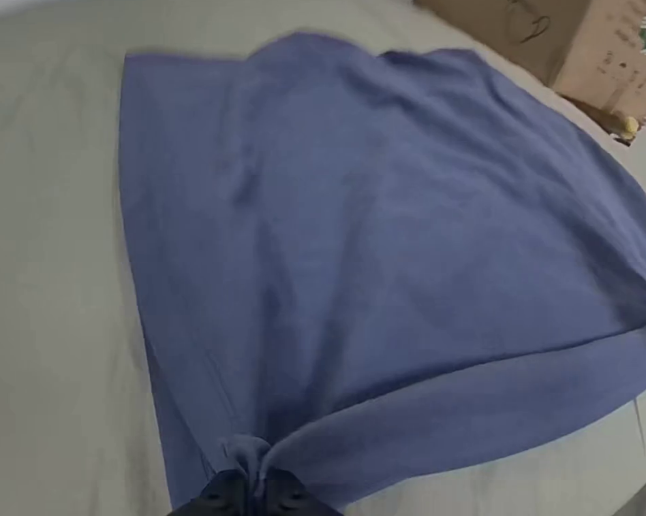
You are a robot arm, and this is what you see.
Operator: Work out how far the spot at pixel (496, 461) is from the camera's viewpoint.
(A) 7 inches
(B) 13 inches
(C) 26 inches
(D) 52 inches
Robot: A
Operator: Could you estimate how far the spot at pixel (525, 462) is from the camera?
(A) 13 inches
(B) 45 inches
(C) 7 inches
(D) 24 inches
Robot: C
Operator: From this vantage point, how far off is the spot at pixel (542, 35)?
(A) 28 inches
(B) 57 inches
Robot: A
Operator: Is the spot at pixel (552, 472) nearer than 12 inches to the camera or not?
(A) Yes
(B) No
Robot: A
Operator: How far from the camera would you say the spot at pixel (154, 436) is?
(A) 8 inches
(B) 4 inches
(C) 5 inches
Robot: C
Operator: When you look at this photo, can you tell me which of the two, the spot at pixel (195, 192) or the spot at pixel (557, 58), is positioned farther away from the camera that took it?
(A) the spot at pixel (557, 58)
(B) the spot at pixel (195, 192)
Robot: A
